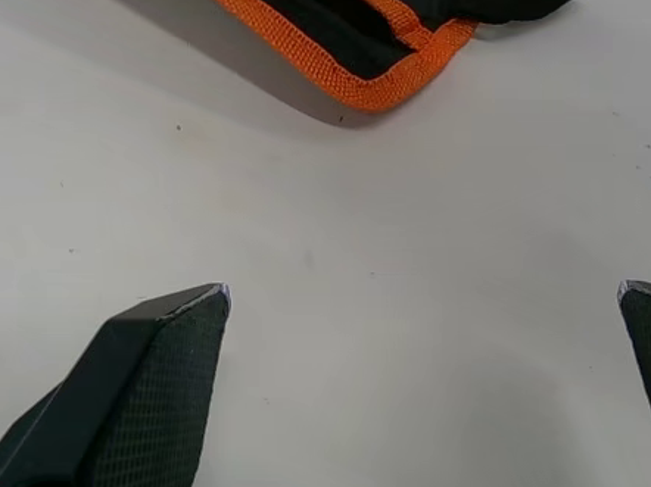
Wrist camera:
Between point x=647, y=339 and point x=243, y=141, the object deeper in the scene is point x=243, y=141.
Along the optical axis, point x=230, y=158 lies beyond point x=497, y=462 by 4.4 centimetres.
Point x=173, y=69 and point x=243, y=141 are 3.5 centimetres apart.
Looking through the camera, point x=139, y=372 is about 6.8 centimetres away.
